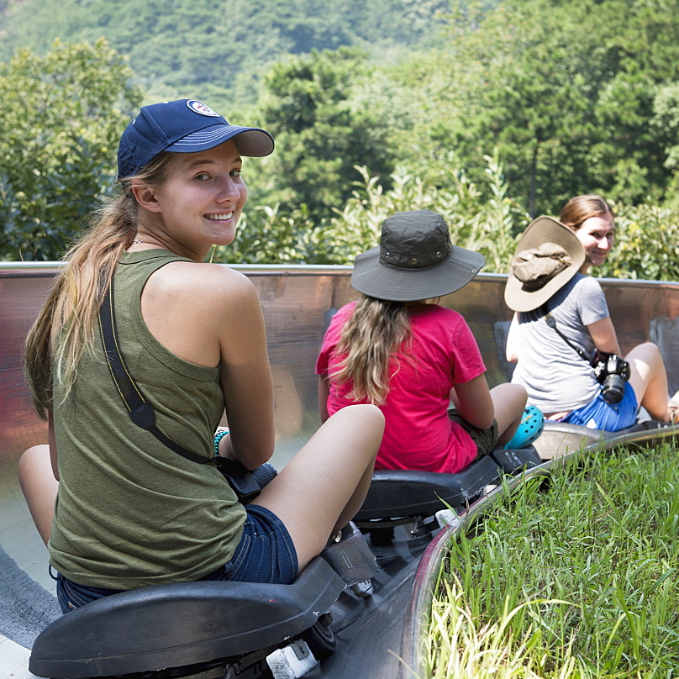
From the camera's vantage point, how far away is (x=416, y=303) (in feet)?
10.2

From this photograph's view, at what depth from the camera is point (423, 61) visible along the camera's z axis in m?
68.2

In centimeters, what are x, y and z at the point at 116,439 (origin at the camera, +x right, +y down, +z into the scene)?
(-47, 21, 185)

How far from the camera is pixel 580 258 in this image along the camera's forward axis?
14.4 feet

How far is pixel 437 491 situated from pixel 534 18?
5508 centimetres

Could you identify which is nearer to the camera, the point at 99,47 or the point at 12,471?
the point at 12,471

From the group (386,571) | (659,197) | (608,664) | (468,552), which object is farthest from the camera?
(659,197)

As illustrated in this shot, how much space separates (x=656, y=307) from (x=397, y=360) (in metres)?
4.50

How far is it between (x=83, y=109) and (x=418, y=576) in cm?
6062

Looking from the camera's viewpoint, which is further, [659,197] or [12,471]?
[659,197]

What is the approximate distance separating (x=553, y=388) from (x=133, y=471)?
287 cm

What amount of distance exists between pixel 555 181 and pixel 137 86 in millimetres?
35436

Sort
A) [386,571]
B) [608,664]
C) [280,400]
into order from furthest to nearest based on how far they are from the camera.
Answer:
1. [280,400]
2. [386,571]
3. [608,664]

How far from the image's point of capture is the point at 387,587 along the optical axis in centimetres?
260

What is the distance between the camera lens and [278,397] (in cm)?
455

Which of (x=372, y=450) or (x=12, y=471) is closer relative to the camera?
(x=372, y=450)

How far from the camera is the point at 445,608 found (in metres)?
1.99

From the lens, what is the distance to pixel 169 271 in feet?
6.05

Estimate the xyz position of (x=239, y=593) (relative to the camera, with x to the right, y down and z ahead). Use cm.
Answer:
(-21, 54, 184)

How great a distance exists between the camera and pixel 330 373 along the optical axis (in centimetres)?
316

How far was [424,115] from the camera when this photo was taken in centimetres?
5917

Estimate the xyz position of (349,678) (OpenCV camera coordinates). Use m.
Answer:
(0.02, 0.77, 1.97)

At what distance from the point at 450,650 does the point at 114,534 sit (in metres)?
0.75
